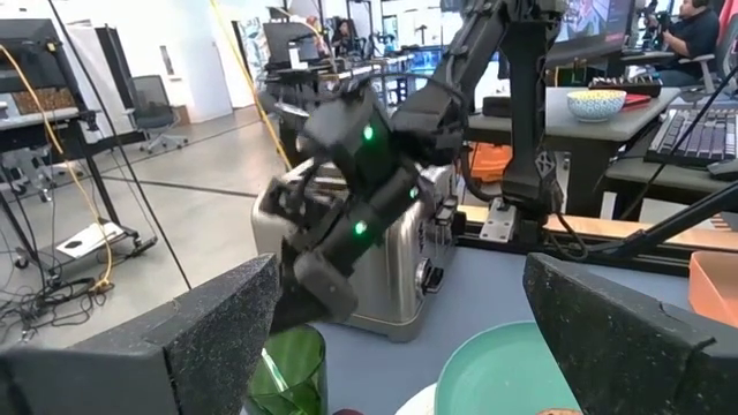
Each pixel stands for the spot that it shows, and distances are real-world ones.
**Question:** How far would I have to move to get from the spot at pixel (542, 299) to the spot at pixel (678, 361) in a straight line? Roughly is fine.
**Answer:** about 0.04 m

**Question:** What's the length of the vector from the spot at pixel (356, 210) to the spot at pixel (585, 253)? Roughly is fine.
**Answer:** about 0.46 m

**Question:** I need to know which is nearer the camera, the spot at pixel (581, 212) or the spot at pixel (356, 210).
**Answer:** the spot at pixel (356, 210)

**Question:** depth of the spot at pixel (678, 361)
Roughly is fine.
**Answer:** about 0.06 m

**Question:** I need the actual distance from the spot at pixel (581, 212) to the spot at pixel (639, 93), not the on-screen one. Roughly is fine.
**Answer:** about 0.39 m

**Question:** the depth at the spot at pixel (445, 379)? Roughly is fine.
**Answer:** about 0.39 m

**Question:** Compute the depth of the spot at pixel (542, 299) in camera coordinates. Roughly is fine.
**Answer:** about 0.10 m

